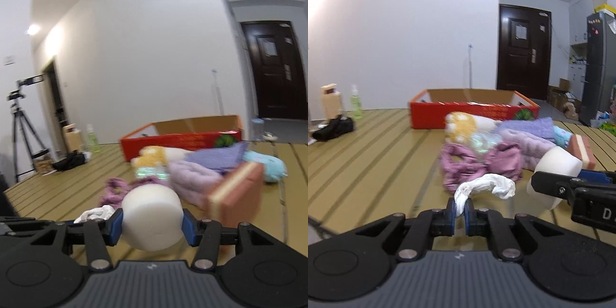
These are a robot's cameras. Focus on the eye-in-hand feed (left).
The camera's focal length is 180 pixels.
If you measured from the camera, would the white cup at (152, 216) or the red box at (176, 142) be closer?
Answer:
It's the white cup.
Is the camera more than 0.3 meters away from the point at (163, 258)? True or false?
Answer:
False.
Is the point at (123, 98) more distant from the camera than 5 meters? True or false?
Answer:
False.
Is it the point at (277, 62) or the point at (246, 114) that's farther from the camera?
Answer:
That would be the point at (277, 62).
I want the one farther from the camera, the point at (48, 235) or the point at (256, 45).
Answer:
The point at (256, 45) is further away.
